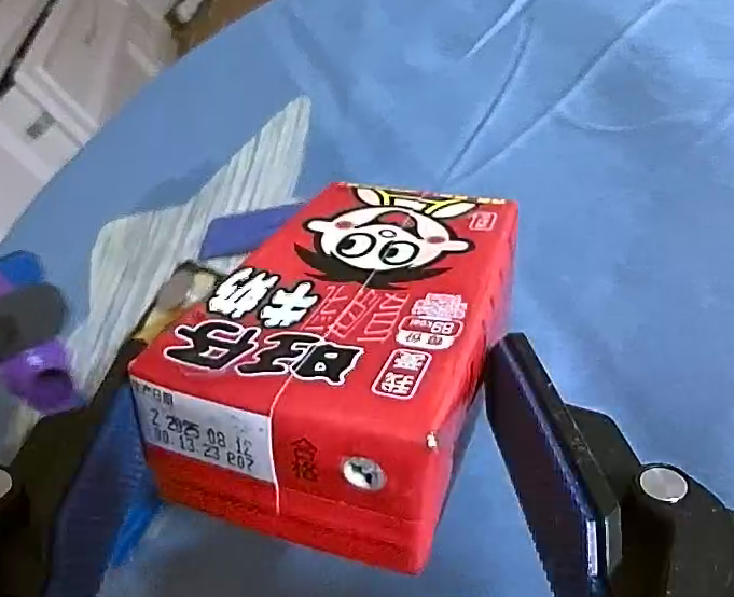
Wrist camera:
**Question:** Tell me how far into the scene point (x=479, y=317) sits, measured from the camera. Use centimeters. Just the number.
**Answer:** 11.9

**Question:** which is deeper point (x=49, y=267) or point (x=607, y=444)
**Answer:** point (x=49, y=267)

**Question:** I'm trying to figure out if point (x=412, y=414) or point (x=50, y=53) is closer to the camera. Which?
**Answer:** point (x=412, y=414)

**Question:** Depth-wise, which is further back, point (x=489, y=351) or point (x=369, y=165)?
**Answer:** point (x=369, y=165)

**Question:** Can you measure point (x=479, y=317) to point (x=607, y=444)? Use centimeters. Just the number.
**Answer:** 3.6

